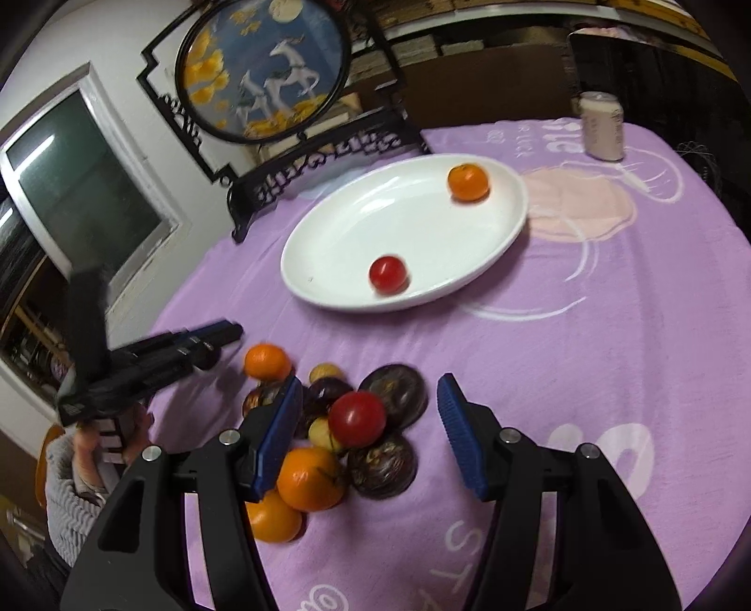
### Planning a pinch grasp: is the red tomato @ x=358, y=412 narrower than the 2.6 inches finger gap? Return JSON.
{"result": true}

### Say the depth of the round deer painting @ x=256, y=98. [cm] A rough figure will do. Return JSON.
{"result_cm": 37}

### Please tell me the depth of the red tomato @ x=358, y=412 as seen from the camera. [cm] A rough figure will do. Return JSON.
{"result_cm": 14}

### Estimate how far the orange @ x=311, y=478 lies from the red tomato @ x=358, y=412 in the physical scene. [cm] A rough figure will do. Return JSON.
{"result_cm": 5}

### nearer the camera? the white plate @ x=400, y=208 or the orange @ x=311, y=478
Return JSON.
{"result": "orange"}

